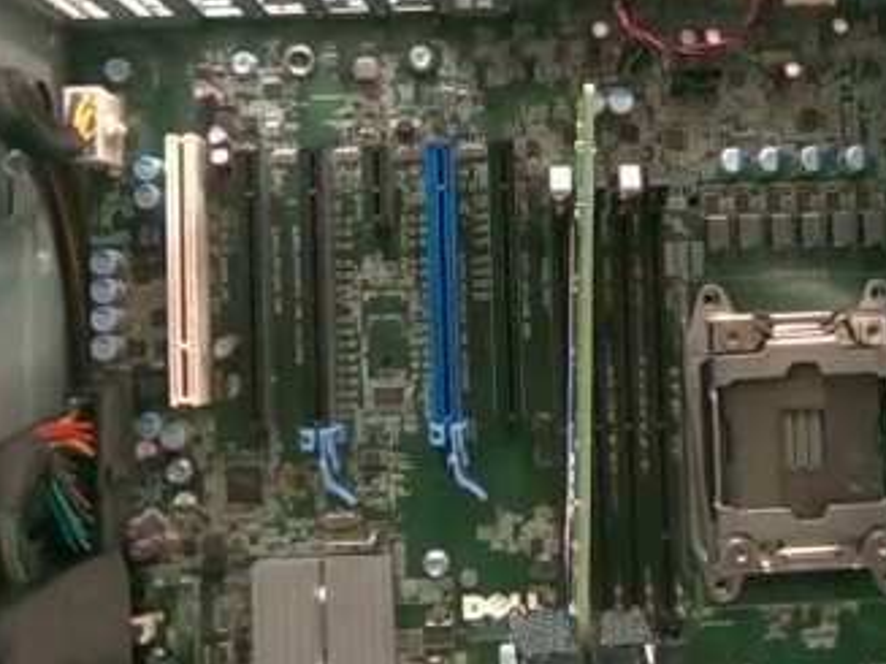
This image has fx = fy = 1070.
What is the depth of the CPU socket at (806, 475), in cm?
34.4
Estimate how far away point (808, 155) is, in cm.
34.9
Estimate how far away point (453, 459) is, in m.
0.335
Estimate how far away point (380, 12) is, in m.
0.345
